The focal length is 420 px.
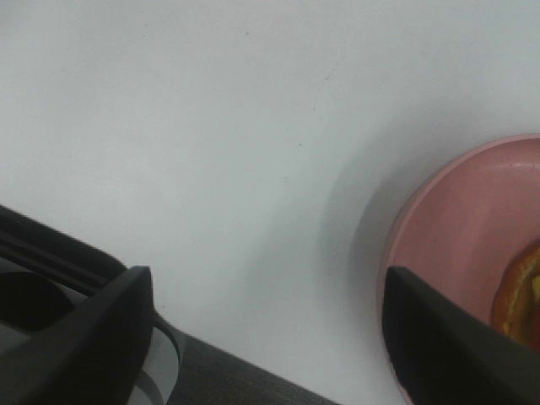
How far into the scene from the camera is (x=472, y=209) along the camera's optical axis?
27.7cm

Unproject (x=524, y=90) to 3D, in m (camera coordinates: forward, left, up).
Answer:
(0.291, -0.174, 0.066)

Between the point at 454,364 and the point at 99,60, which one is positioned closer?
the point at 454,364

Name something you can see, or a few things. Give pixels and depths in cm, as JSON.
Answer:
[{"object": "burger", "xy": [525, 294], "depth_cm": 24.9}, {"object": "round pink plate", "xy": [461, 227], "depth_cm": 27.6}]

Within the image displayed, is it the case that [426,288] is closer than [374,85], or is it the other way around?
[426,288]

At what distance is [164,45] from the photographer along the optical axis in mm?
266

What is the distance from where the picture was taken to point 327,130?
275 mm

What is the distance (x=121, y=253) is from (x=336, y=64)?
0.597 feet

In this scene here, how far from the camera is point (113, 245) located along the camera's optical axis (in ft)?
0.85

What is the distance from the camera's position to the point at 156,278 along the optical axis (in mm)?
261

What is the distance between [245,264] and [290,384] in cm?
8.2

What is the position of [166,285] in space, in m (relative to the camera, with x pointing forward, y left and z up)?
(0.261, 0.064, -0.061)

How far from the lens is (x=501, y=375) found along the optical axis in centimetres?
6.9

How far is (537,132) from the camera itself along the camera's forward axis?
291mm

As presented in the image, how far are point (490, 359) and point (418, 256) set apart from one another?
205 mm

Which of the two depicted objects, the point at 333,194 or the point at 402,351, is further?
the point at 333,194

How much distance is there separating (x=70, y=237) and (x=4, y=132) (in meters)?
0.07

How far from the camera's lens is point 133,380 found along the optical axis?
103mm
